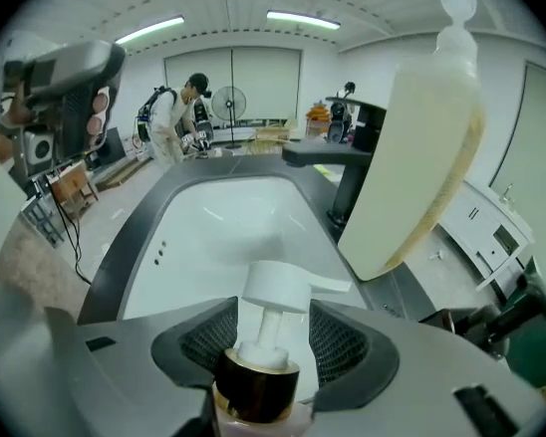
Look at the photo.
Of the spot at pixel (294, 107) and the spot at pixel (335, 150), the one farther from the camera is the spot at pixel (294, 107).
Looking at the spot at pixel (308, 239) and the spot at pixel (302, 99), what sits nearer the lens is the spot at pixel (308, 239).
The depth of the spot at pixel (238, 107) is 341.8 cm.
